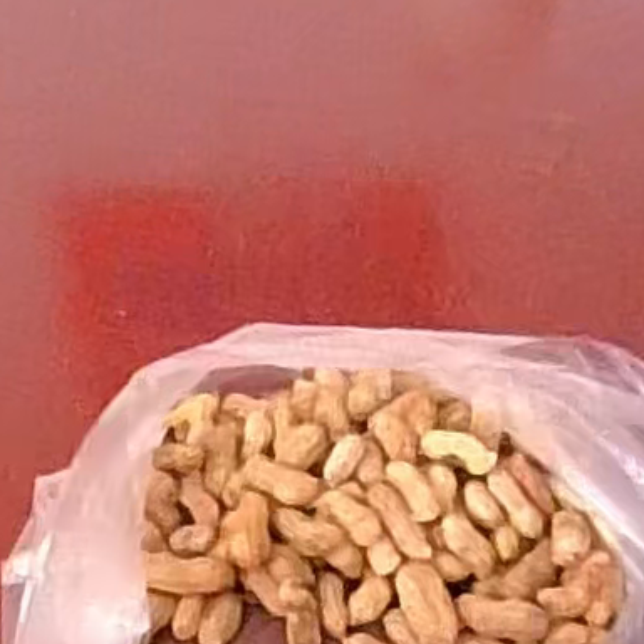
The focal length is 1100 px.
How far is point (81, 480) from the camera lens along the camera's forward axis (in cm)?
27.6

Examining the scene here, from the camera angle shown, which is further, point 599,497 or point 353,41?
point 353,41

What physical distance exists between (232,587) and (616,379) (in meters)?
0.142

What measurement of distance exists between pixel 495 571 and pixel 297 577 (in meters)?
0.065

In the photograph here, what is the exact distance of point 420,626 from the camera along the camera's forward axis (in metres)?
0.348

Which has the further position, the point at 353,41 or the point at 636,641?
the point at 353,41

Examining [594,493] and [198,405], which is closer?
[594,493]

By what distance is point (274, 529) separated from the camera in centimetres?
36.6

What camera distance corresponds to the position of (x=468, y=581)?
37.0 cm

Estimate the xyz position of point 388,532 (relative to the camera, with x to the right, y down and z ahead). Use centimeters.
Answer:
(2.2, 6.9, 36.5)

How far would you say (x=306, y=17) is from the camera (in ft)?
3.153

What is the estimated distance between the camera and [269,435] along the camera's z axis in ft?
1.301

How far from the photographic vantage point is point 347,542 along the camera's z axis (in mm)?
362

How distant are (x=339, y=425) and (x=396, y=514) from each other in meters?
0.041

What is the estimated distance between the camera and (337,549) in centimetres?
36.3

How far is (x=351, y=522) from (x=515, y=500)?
5.6cm

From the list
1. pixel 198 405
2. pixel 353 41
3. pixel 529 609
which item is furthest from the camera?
pixel 353 41

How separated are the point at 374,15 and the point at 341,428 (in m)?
0.638

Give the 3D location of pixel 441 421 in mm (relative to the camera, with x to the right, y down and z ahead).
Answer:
(43, 36, 397)

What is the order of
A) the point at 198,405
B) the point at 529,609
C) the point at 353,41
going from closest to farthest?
the point at 529,609, the point at 198,405, the point at 353,41

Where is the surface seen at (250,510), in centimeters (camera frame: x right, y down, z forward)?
(-2.4, 6.2, 36.6)

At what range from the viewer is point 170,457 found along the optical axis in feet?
1.245

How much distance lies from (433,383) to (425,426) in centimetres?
2.2
